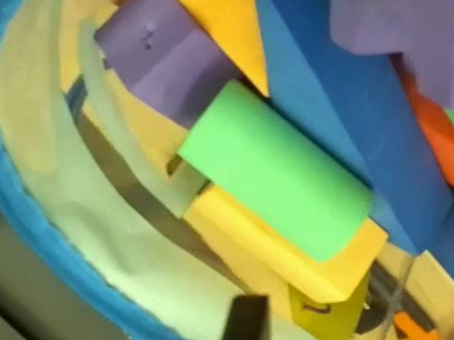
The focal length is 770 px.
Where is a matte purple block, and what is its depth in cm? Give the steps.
Position in the image: (175, 70)
Opposite edges: (129, 88), (198, 27)
Span in the image = sqrt((198 - 129)^2 + (88 - 27)^2) = 92 px
True span ≈ 3.5 cm
Distance = focal length * true span / span in the image = 770 * 3.5 / 92 = 29.3 cm
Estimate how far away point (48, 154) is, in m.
0.299
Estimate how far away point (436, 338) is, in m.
0.653
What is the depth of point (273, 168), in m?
0.299
